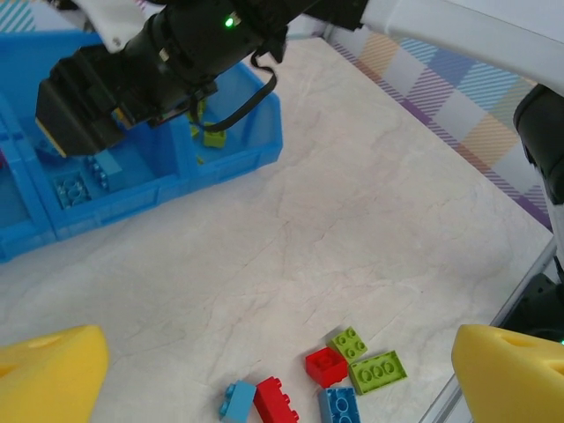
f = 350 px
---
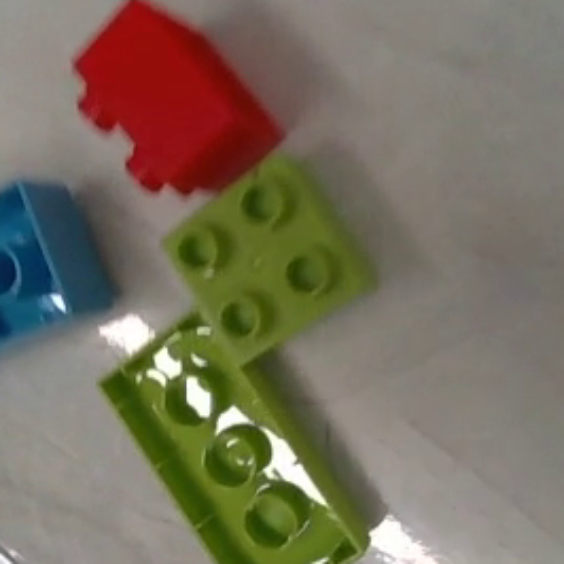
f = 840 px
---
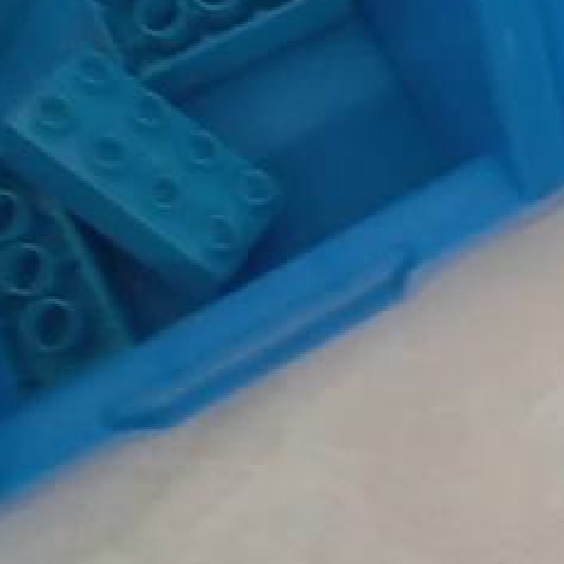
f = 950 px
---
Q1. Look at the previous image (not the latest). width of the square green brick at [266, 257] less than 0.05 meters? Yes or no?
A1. yes

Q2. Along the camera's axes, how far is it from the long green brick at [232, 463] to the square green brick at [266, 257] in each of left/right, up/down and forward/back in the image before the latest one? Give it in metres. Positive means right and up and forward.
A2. (0.007, 0.043, -0.020)

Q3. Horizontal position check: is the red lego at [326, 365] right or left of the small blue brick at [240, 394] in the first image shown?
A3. right

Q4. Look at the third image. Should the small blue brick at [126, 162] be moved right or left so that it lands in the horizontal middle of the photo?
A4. right

